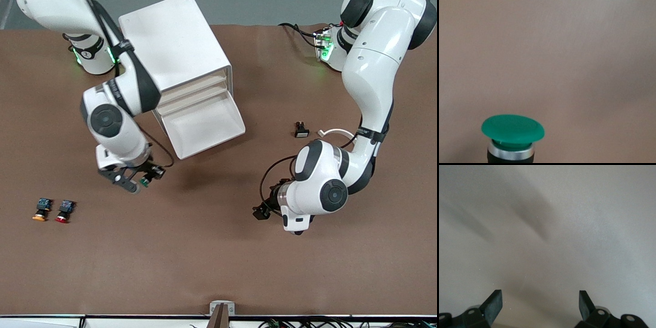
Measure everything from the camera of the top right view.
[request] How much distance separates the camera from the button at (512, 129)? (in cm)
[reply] about 13.9 centimetres
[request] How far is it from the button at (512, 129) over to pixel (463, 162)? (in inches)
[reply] about 8.3 inches
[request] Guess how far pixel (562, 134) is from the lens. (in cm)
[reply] about 31.6 centimetres
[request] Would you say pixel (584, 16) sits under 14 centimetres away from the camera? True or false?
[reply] false
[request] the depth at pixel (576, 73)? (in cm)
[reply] about 31.2 centimetres
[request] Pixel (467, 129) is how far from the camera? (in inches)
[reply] about 12.0 inches
